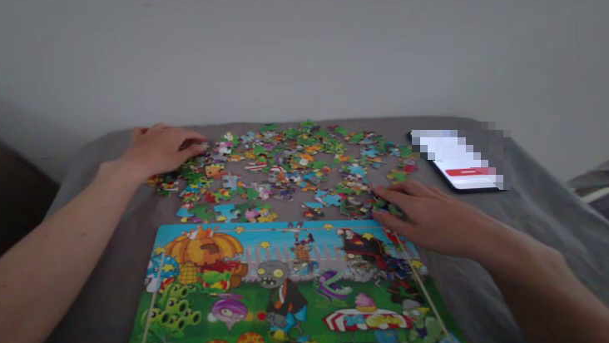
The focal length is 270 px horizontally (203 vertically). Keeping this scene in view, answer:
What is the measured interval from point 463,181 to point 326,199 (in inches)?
7.53

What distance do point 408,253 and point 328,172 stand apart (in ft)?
0.547

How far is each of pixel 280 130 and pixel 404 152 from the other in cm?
19.9

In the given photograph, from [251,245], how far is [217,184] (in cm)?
12.1

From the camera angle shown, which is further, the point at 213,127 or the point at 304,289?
the point at 213,127

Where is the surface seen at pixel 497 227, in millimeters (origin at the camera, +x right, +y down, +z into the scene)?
(153, 62, 254)

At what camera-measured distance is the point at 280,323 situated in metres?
0.240

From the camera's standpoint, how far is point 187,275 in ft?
0.840

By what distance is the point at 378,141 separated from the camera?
1.559ft

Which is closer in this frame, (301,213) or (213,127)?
(301,213)

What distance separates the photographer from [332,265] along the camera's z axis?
295 mm

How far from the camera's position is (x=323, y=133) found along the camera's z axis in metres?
0.473

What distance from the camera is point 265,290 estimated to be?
25.9 cm

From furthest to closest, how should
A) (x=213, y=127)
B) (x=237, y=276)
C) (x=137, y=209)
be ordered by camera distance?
(x=213, y=127) → (x=137, y=209) → (x=237, y=276)

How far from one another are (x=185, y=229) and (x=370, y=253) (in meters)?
0.218

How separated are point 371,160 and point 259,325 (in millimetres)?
324

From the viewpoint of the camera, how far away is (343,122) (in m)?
0.504

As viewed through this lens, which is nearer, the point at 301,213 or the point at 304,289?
the point at 304,289

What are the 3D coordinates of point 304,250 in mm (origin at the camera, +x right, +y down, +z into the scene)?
(-1, 119, 304)

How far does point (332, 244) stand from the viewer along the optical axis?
316 millimetres

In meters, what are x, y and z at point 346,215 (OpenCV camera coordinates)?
(0.049, 0.075, 0.352)

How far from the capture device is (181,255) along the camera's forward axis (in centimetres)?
27.1

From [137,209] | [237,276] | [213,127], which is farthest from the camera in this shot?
[213,127]
